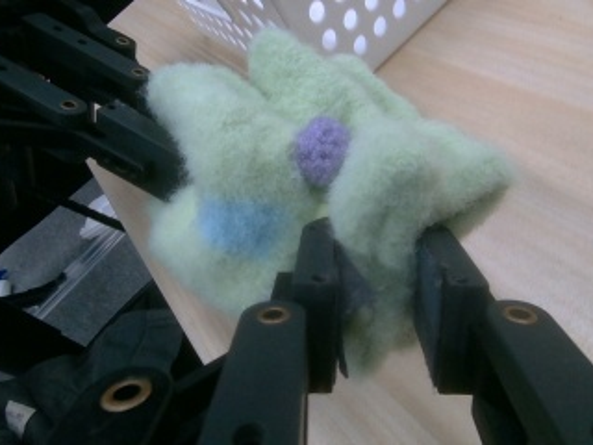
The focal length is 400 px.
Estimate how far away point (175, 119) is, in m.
0.11
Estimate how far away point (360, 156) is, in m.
0.09
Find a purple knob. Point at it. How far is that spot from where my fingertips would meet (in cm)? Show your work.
Where the fingertips would meet: at (366, 245), depth ~ 11.2 cm
Purple knob: at (323, 149), depth ~ 9.3 cm
Ahead = object depth - fingertip depth = 9.3 - 11.2 = -1.9 cm
Right of the fingertips ~ -1.1 cm
Down from the fingertips ~ -2.3 cm
Distance = sqrt(ahead**2 + right**2 + down**2) = sqrt((-1.9)**2 + (-1.1)**2 + (-2.3)**2) = 3.2 cm
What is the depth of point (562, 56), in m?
0.18
